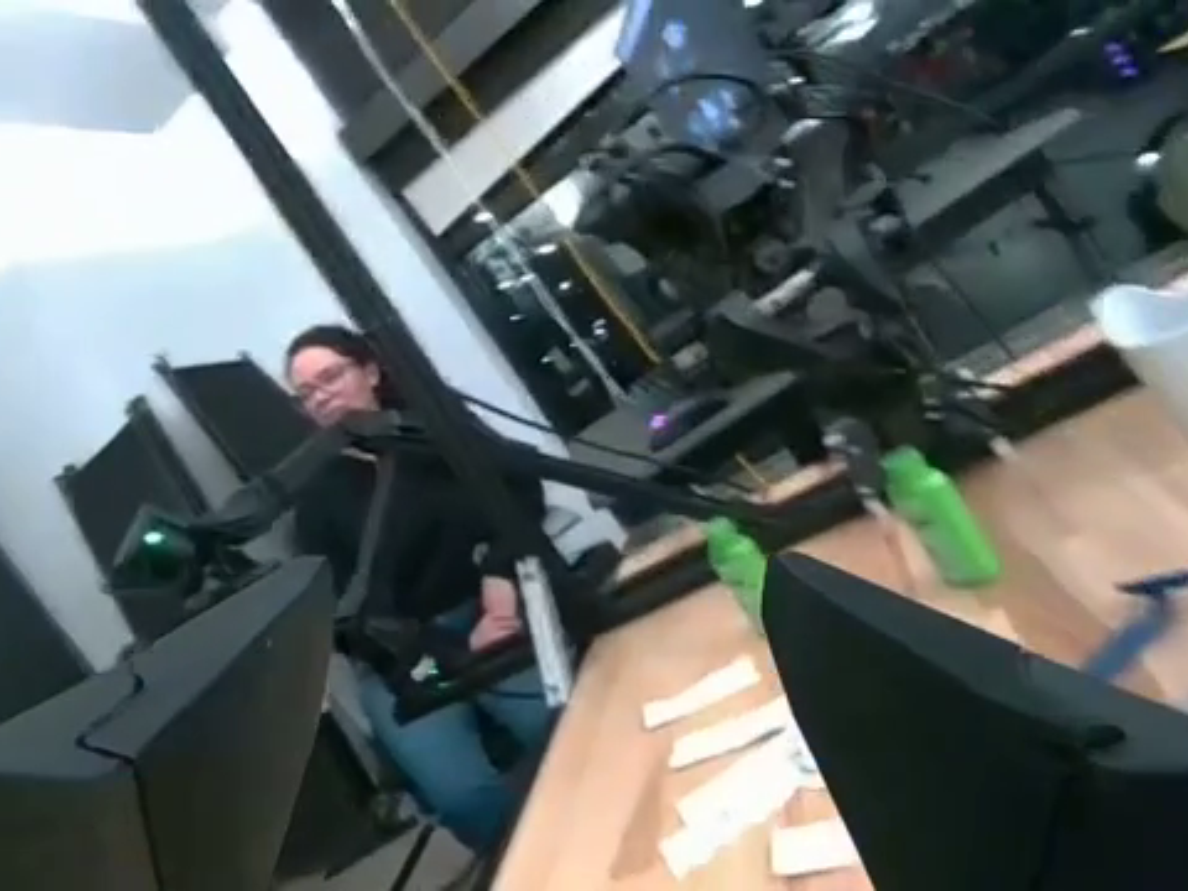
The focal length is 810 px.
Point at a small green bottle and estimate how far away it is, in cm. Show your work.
Pixel: (924, 493)
Opposite edges: (893, 451), (984, 583)
Size in the image = √((984 − 893)² + (583 − 451)²) = 160 px
Physical size ≈ 10.2 cm
Depth = focal length × physical size ÷ size in the image = 810 × 10.2 ÷ 160 = 51.6 cm
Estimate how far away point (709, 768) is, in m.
0.52
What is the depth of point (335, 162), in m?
3.63
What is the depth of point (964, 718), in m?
0.07
